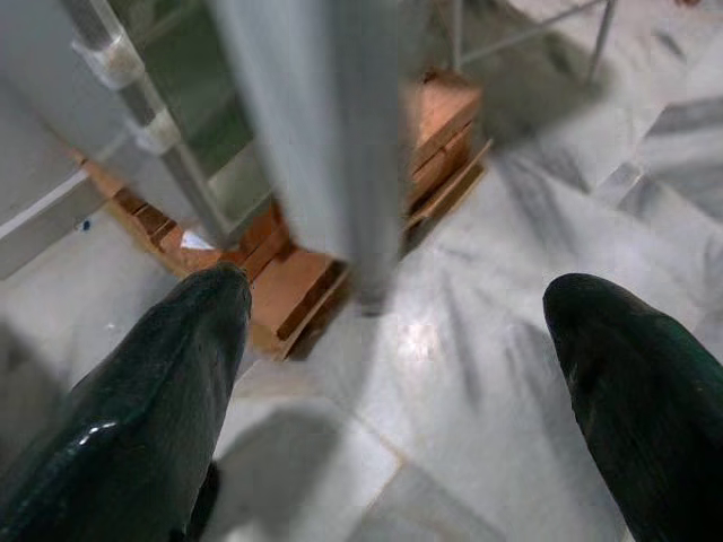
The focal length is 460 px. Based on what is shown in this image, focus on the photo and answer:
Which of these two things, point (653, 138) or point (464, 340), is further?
point (653, 138)

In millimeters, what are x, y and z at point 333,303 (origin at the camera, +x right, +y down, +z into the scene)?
(-49, 65, 811)

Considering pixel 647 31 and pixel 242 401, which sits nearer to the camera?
pixel 242 401

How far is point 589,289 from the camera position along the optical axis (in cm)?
8.8

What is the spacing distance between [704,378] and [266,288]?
0.73 m

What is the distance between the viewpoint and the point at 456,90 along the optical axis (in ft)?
2.58

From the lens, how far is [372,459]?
702 mm

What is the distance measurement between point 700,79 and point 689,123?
0.464 ft

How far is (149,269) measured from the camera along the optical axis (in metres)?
0.87

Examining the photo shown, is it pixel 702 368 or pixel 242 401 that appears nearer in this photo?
pixel 702 368

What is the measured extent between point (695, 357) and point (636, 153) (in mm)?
1047

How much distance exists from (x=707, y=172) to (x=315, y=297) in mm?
826

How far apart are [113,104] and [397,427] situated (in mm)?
584

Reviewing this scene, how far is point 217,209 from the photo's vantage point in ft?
1.64

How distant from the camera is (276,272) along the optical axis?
2.545 ft

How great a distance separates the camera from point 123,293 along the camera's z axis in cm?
85.1

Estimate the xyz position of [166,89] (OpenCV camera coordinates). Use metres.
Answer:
(-0.156, -0.142, 0.363)

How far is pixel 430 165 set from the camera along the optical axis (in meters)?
0.80

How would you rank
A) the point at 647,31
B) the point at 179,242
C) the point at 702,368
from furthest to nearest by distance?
the point at 647,31, the point at 179,242, the point at 702,368

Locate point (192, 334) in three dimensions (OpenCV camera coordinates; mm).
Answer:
(-26, 11, 70)

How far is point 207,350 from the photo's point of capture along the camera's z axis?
0.249 ft

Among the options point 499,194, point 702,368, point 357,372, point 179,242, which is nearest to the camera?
point 702,368

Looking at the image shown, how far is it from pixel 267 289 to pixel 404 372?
10.58 inches
